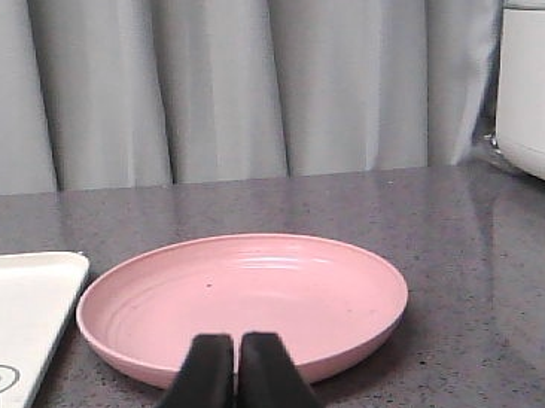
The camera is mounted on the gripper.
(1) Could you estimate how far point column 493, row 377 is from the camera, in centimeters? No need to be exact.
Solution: 40 centimeters
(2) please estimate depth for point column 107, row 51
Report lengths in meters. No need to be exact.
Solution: 0.79 meters
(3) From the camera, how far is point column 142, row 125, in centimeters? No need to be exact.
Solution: 80 centimeters
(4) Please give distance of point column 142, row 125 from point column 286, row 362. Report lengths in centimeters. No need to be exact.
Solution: 72 centimeters
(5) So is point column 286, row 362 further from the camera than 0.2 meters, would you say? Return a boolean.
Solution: False
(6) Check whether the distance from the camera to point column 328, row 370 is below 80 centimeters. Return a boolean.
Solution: True
